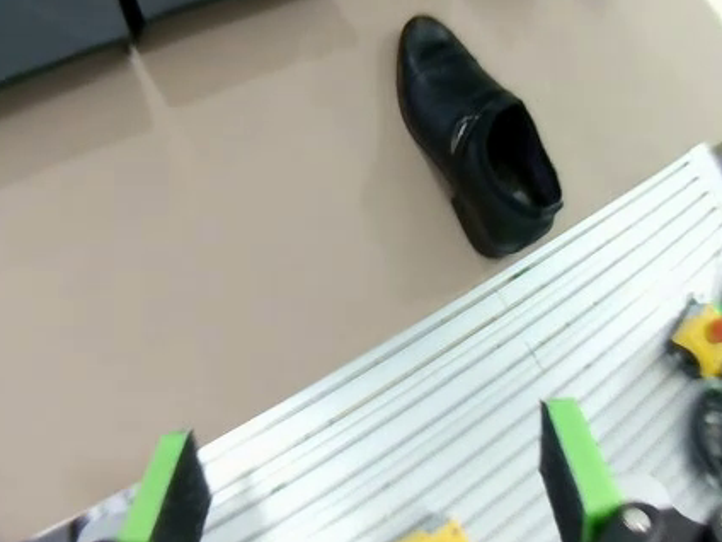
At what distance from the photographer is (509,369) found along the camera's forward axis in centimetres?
72.6

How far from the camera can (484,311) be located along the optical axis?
73.8cm

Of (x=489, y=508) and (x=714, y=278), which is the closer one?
(x=489, y=508)

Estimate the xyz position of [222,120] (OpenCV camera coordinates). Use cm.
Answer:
(-12.9, -14.0, 55.5)

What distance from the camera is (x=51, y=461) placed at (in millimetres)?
435

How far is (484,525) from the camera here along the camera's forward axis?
665 millimetres

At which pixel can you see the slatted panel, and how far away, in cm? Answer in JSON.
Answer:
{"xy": [530, 346], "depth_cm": 74.2}

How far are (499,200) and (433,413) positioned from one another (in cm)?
27.3

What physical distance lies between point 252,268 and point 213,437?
0.147 m

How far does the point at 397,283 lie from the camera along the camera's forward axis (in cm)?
56.2

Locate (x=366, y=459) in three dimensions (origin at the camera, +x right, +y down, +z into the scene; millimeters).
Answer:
(6, 204, 650)

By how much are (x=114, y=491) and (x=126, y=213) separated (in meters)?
0.233

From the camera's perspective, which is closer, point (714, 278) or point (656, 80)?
point (656, 80)

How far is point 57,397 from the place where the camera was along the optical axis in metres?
0.450

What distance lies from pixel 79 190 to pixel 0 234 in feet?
0.264

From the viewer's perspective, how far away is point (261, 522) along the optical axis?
1.968 feet

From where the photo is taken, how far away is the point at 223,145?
550 mm

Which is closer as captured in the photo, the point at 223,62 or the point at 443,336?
the point at 223,62
